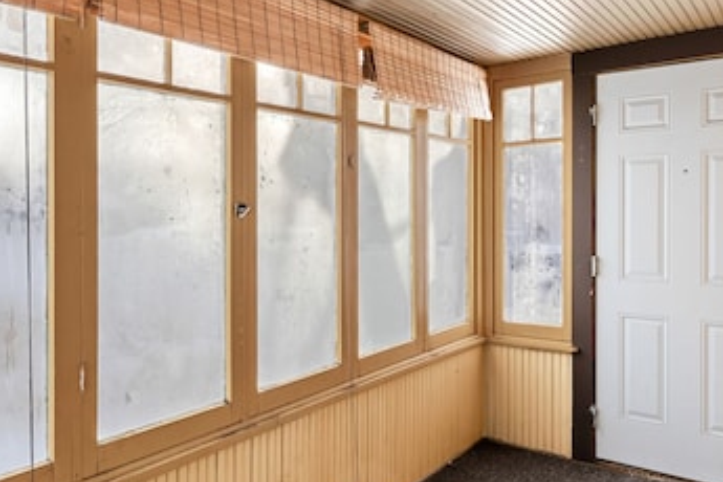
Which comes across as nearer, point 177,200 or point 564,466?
point 177,200

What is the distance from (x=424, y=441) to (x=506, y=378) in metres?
0.90

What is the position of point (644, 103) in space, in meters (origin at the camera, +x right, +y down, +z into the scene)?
(1.62, -0.80, 3.98)

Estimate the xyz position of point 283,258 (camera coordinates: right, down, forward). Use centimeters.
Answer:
(-34, 7, 281)

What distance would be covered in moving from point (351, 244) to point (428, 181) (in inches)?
36.0

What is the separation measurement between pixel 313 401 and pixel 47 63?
179 cm

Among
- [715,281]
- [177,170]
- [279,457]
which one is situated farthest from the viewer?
[715,281]

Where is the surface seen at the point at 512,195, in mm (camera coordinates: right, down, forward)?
(967, -300, 4416)

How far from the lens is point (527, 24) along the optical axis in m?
3.48

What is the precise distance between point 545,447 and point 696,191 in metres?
1.79

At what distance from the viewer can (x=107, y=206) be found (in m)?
2.03

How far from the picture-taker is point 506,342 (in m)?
4.45

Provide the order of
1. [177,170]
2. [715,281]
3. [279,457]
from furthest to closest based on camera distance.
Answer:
[715,281] → [279,457] → [177,170]

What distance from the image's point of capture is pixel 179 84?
2272mm

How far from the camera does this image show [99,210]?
2.00 m

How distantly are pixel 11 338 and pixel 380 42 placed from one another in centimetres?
219

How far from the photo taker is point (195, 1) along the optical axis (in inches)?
85.3

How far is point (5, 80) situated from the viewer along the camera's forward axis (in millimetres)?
1739

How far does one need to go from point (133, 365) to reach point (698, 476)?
3254 millimetres

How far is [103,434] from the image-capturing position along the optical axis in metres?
2.04

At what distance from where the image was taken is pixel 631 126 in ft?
13.2

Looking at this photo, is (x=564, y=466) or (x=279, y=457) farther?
(x=564, y=466)

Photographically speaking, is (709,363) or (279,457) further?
(709,363)
